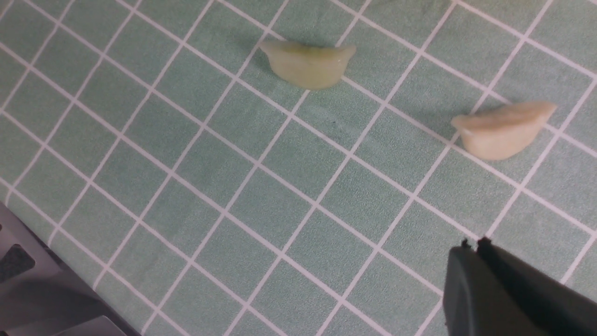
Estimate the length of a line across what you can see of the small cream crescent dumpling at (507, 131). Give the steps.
Physical size ≈ 3.2 cm
Edges: (502, 106), (512, 155)
Size in the image = sqrt((512 - 502)^2 + (155 - 106)^2) = 50 px
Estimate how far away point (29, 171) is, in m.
0.322
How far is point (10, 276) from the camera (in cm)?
49.7
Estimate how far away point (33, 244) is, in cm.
51.5
